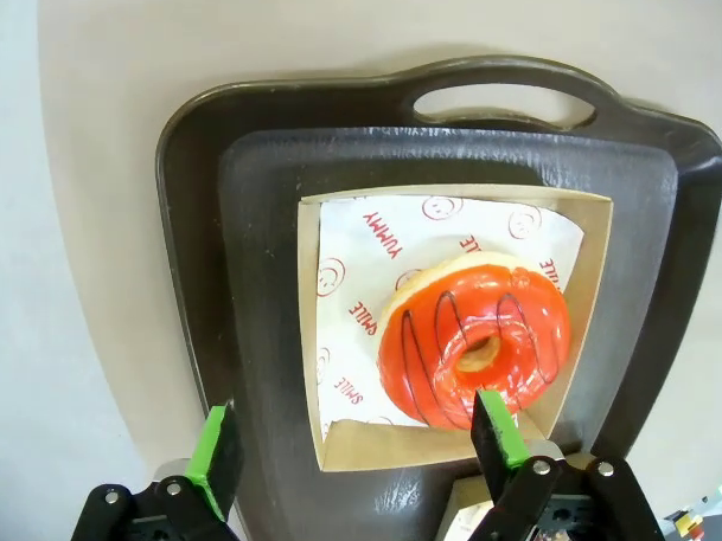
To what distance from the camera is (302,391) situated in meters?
0.23

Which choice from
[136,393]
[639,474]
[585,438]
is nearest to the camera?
[136,393]

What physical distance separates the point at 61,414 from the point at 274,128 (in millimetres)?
236

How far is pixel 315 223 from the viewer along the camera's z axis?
17.3 cm

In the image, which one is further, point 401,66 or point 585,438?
point 585,438

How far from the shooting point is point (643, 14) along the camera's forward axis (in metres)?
0.16

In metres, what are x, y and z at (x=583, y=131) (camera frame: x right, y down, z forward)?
(0.107, -0.066, 0.179)

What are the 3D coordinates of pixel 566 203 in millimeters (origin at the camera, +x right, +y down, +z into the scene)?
(91, -30, 174)

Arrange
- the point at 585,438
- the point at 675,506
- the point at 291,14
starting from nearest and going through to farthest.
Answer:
the point at 291,14 → the point at 585,438 → the point at 675,506

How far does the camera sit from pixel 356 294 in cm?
18.4

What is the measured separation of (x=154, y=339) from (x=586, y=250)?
22.2cm

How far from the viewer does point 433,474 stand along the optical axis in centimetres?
27.2

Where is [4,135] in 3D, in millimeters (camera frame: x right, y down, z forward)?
(-180, -69, 155)

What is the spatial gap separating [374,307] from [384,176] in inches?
2.26

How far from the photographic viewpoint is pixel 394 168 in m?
0.18

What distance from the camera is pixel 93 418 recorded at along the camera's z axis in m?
0.23

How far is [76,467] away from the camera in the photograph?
0.25 metres

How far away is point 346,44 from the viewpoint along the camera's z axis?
6.39 inches

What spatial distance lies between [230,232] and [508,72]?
13.5 centimetres

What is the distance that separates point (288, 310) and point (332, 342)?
1.17 inches

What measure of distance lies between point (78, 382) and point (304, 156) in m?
0.20

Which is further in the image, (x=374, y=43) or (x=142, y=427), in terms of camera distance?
(x=142, y=427)
